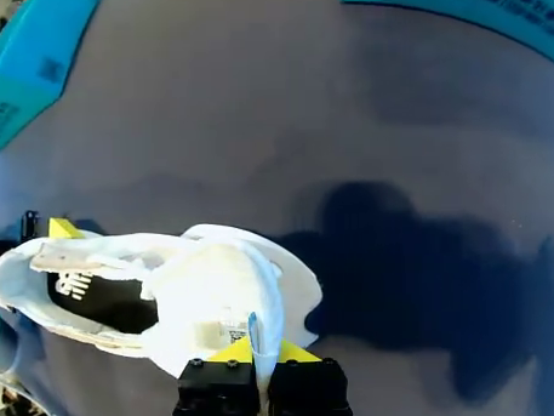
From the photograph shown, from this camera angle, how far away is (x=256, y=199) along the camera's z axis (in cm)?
19.5

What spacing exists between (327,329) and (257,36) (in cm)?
26.4

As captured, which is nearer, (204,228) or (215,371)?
(215,371)

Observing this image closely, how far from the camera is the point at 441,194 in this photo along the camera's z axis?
0.167 metres

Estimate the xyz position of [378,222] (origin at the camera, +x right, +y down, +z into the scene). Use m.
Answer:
(0.074, 0.009, 0.176)

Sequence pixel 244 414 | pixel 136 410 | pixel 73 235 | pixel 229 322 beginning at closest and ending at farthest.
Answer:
pixel 244 414
pixel 229 322
pixel 73 235
pixel 136 410

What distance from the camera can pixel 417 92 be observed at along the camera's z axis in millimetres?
176

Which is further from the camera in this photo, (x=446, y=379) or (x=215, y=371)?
(x=446, y=379)

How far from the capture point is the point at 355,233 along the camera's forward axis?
0.179m

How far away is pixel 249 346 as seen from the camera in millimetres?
93

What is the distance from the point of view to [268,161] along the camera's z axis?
7.66 inches

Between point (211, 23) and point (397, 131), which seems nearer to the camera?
point (397, 131)

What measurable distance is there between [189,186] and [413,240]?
7.22 inches

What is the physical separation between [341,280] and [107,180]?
0.811 ft

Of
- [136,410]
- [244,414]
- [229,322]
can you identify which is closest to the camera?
[244,414]

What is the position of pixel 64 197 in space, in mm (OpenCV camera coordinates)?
(-270, -25, 245)

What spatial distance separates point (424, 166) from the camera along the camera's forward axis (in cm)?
17.2

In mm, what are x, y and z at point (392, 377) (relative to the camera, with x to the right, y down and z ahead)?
(99, 136, 161)

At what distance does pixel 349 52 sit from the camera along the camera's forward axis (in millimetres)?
188

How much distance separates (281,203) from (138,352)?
161 mm

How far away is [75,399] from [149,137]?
0.446m

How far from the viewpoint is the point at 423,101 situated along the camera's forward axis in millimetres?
174

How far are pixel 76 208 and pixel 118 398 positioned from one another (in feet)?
0.828
